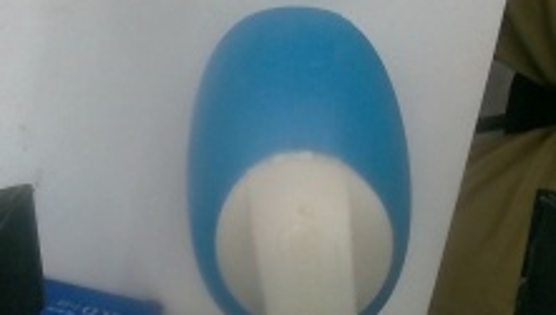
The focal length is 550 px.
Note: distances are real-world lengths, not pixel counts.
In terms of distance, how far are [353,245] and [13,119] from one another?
24.9 centimetres

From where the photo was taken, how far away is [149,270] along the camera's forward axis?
0.978 feet

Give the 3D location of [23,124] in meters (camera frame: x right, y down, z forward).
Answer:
(-0.139, -0.018, 0.288)

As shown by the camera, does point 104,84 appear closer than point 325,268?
No

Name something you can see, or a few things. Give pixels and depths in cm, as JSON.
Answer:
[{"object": "bottle", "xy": [300, 177], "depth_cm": 10.0}]

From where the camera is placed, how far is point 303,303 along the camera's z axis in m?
0.093

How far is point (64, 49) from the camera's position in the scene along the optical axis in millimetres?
283

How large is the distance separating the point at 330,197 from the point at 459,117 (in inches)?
8.33

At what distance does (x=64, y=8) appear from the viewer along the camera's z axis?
28.1 cm

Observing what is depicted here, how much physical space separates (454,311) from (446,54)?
9.29 inches

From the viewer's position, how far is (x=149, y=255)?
0.974ft

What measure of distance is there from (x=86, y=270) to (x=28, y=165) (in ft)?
0.221

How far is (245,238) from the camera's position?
9.9cm

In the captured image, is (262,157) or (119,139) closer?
(262,157)

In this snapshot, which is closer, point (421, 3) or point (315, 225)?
point (315, 225)

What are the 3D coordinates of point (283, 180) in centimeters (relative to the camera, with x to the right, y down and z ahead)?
(0.1, 0.4, 10.0)

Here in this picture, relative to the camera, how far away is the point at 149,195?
0.293m

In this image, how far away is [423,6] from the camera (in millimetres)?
284
